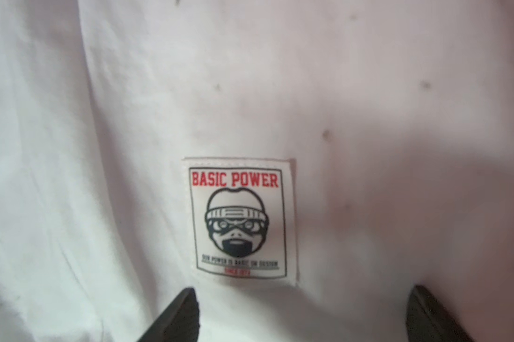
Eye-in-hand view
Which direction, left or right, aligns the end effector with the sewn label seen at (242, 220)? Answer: Left, that's it.
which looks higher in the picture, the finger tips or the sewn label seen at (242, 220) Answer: The sewn label seen at (242, 220) is higher in the picture.
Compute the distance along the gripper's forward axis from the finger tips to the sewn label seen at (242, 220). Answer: The sewn label seen at (242, 220) is 1.7 centimetres ahead.
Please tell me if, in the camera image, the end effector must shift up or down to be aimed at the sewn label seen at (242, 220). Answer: Up, in the camera frame.
